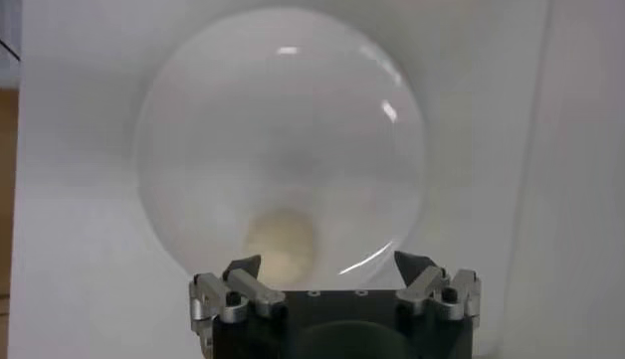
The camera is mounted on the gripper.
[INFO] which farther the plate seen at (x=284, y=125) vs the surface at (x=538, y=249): The surface at (x=538, y=249)
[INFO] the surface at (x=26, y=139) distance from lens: 0.31 m
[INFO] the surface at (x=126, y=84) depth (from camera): 0.33 m
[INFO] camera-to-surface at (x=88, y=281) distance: 0.34 m
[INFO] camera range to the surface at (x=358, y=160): 0.39 m
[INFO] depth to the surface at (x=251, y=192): 0.36 m
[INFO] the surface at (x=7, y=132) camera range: 0.99 m
